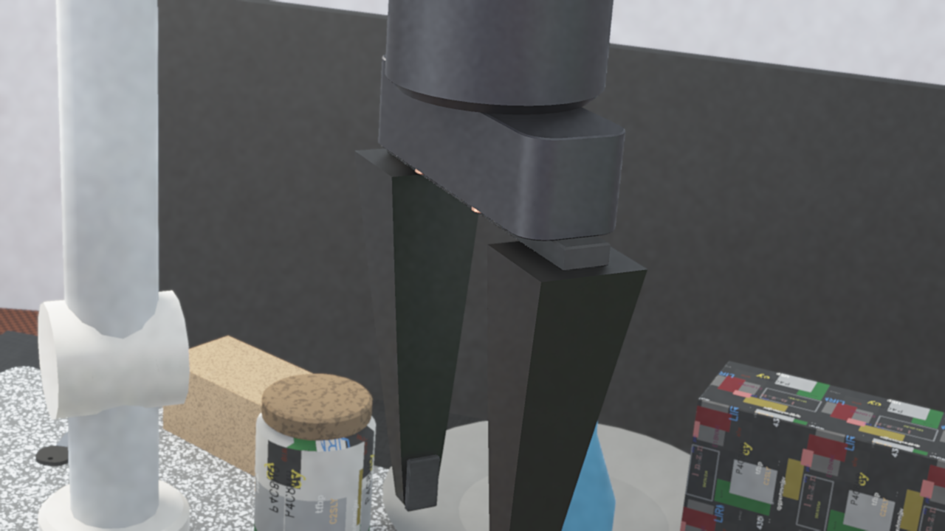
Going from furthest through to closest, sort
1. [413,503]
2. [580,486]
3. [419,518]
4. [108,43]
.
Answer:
[419,518] → [108,43] → [580,486] → [413,503]

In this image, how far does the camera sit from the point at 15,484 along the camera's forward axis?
3.379 feet

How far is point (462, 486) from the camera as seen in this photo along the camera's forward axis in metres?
1.062

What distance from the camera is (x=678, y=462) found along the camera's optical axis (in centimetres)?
110.1

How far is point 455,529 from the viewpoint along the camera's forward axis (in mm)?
1003

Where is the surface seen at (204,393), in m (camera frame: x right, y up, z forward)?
(-0.197, -0.094, 1.079)

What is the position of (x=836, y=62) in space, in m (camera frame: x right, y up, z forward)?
(0.842, 0.471, 3.408)

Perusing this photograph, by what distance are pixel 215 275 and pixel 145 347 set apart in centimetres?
62.5

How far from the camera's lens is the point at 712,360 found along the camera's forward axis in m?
1.386

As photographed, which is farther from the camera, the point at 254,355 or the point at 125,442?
the point at 254,355

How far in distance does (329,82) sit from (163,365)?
56.8cm

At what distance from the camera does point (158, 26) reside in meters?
1.428

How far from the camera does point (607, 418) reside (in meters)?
1.435

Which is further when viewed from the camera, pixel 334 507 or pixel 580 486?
pixel 334 507

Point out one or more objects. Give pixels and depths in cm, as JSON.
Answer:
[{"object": "key", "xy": [54, 453], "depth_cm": 106.7}]

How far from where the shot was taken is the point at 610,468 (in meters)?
1.102

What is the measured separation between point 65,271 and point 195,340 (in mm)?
661
